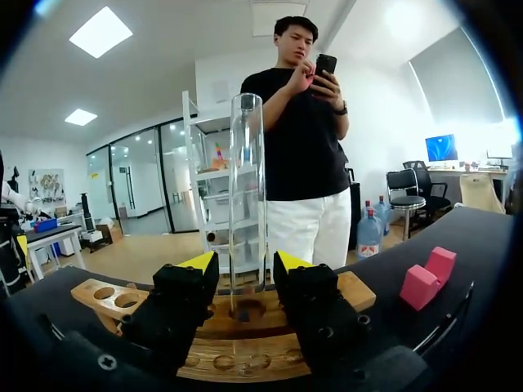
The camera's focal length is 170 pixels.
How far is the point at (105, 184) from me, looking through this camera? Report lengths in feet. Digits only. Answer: 10.1
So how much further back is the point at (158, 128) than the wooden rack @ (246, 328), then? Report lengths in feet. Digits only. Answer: 9.8
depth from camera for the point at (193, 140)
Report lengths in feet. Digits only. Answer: 5.3
